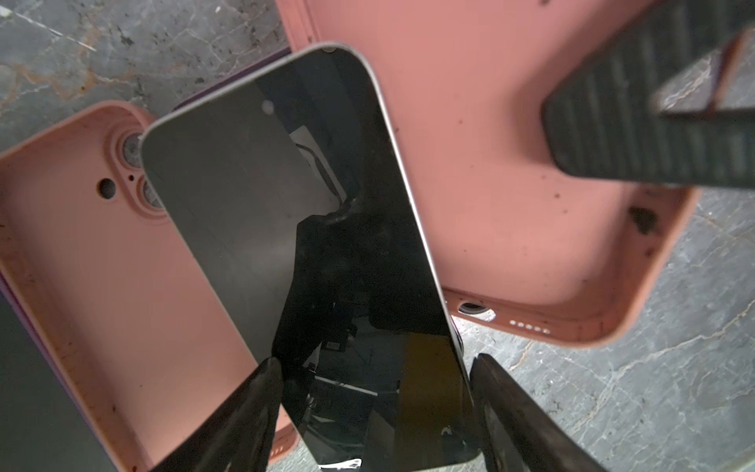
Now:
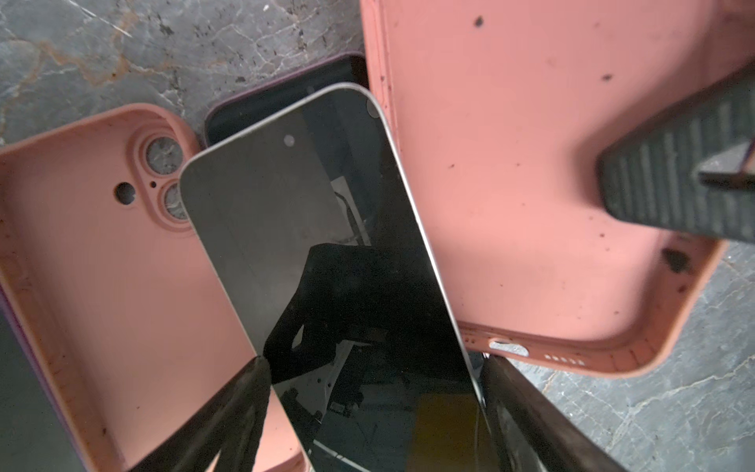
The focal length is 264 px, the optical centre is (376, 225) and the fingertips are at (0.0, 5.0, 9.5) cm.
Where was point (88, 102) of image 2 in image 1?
[62, 115]
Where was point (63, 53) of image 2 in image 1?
[36, 73]
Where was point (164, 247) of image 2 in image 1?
[148, 236]
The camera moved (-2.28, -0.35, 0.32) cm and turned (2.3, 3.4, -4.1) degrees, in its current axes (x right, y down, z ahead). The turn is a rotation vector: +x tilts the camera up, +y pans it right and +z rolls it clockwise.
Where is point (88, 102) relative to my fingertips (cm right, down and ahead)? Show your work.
Same point in image 1: (62, 115)
Lens distortion: small
Without the rotation = (62, 115) rotated by (-2.3, -3.4, 4.1) degrees = (37, 96)
Disparity in x = 37 - 88 = -51 px
Pixels from centre = 37 - 376 = -339 px
Depth = (focal length * move right - pixels from centre * move ahead) / disparity = (264 * (-2.28) - (-339) * 0.32) / (-51) = (-601.92 - (-108.48)) / (-51) = -493.44 / (-51) = 9.7 cm
Right of the camera: about -10.6 cm
Down from the camera: about -4.2 cm
Offset = (right, down, depth) - fingertips = (-10.6, -4.2, 9.7) - (0.0, 5.0, 9.5) = (-10.6, -9.2, 0.2) cm
Is that point where the fingertips would close? no
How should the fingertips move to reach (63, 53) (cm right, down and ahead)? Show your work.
Same point in image 1: (36, 73)
Lens distortion: small
Without the rotation = (36, 73) rotated by (-2.3, -3.4, 4.1) degrees = (13, 50)
Disparity in x = 13 - 63 = -50 px
Pixels from centre = 13 - 376 = -363 px
Depth = (focal length * move right - pixels from centre * move ahead) / disparity = (264 * (-2.28) - (-363) * 0.32) / (-50) = (-601.92 - (-116.16)) / (-50) = -485.76 / (-50) = 9.7 cm
Right of the camera: about -11.6 cm
Down from the camera: about -5.9 cm
Offset = (right, down, depth) - fingertips = (-11.6, -5.9, 9.7) - (0.0, 5.0, 9.5) = (-11.6, -10.9, 0.2) cm
Is that point where the fingertips would close? no
